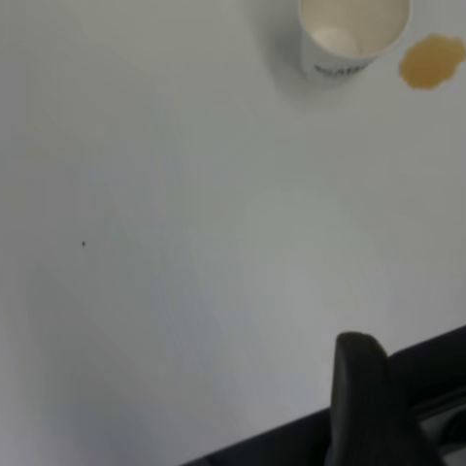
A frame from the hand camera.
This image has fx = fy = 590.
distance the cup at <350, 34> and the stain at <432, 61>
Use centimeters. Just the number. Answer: 8.5
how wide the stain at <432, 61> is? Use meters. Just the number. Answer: 0.046
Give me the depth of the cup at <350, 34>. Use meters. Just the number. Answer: 0.582
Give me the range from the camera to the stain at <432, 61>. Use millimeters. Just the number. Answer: 588
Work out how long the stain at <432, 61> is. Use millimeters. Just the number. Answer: 70
